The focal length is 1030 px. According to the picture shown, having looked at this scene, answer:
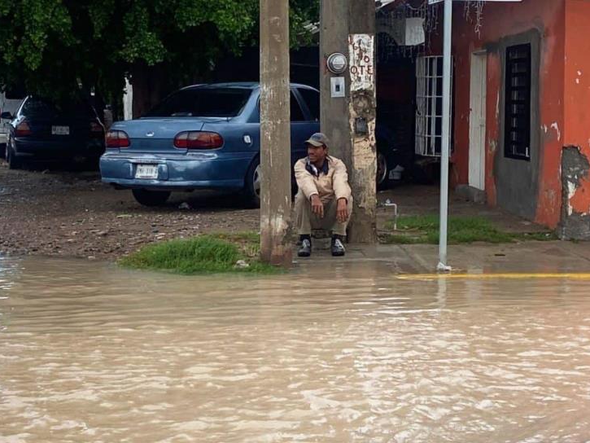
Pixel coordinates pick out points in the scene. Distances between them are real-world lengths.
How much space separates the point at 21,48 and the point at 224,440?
888 cm

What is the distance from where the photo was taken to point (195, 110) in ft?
41.8

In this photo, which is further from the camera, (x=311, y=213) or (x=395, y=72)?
(x=395, y=72)

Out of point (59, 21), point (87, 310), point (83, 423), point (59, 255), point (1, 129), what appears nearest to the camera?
point (83, 423)

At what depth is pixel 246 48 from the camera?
55.7 feet

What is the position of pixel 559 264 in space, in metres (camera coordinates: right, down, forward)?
(2.38, 0.38, 9.35)

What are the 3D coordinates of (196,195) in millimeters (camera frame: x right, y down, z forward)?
(-1380, -371, 14474)

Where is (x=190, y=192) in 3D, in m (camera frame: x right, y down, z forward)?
(-1.48, -0.41, 14.64)

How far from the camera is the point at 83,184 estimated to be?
656 inches

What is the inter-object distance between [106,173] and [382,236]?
141 inches

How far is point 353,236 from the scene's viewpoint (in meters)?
10.2

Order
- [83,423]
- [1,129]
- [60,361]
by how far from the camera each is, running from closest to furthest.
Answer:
[83,423] → [60,361] → [1,129]

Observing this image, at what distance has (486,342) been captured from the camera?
6825 millimetres

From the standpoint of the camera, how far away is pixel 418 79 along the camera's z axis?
51.6ft

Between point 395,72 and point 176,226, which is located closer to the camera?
point 176,226

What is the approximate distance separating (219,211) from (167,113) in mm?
1451

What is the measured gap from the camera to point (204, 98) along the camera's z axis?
1289 centimetres

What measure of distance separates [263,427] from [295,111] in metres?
8.44

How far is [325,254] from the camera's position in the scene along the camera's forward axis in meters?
9.81

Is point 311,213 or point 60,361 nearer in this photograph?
point 60,361

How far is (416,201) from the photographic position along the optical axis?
13732mm

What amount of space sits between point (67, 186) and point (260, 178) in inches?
317

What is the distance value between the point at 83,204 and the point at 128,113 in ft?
29.0
